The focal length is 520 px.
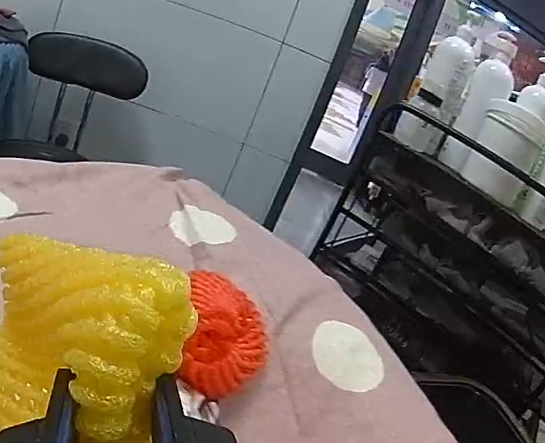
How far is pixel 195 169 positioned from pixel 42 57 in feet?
1.694

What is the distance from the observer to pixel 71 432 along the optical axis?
0.277 feet

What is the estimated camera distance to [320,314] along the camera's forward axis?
430 mm

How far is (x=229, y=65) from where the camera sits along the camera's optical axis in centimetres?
134.5

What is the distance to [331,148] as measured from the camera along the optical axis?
400.4cm

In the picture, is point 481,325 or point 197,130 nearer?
point 481,325

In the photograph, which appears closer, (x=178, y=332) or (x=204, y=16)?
(x=178, y=332)

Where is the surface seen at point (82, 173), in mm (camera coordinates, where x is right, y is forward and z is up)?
(-176, 467, 47)

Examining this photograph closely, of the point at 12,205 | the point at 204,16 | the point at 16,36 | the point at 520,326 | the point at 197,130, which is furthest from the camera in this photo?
the point at 197,130

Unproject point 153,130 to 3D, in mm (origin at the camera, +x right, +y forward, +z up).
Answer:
(-319, 1394, 251)

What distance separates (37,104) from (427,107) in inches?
39.11

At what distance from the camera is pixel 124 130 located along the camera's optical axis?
138.9 cm

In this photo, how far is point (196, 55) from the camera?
1.330 metres

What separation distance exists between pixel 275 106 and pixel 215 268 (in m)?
1.038

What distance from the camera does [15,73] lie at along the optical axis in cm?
105.6

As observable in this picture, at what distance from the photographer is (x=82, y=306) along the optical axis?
10.3 cm

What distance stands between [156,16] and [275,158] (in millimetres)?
500
